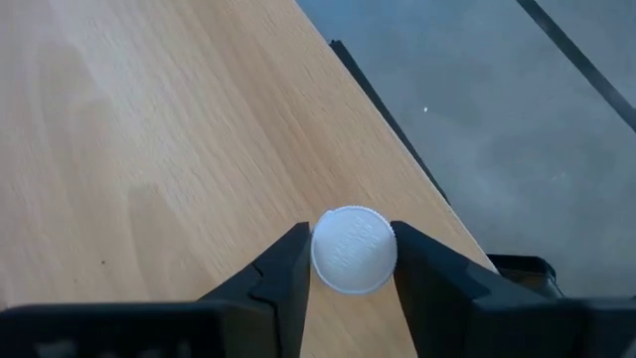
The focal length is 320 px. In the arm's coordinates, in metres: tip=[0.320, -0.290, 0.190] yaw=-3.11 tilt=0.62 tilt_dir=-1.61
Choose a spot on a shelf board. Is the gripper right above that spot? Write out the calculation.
Shelf board: pixel (149, 118)
Spot straight below the gripper: (356, 233)
Offset right in the image ≈ -0.098 m
Offset up in the image ≈ 0.061 m
Image right, in the arm's axes = (cos(yaw), sin(yaw)) = (cos(-3.11), sin(-3.11)) = (-1.000, -0.032)
Image up, in the arm's axes = (-sin(yaw), cos(yaw)) = (0.032, -1.000)
Move = offset right × image right + offset up × image up = -0.098 × (-1.000, -0.032) + 0.061 × (0.032, -1.000) = (0.100, -0.058) m
Target = tip + move = (0.320, -0.290) + (0.100, -0.058) = (0.420, -0.348) m
Length of the move = √(0.100² + (-0.058)²) = 0.116 m
Lined up (within 0.02 m)? 0.116 ≥ 0.02, so no
